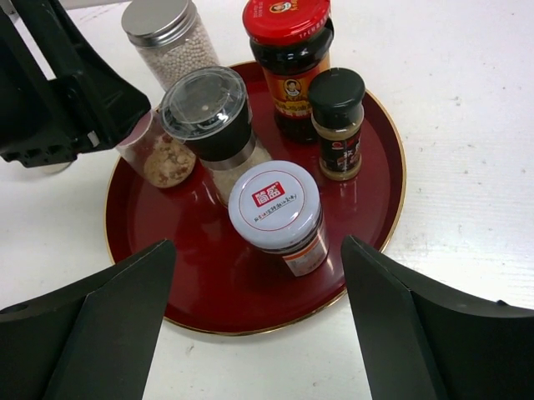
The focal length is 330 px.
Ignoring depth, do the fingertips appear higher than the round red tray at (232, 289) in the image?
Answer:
yes
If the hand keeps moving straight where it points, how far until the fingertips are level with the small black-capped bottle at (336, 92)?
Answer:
~12.7 cm
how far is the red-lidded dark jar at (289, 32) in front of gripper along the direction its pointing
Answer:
~15.7 cm
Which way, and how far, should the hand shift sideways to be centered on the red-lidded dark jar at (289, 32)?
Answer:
right: 2.1 cm
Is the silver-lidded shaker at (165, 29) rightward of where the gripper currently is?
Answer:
no
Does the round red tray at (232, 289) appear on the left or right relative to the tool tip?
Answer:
left
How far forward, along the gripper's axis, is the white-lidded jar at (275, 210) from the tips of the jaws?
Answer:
~5.2 cm
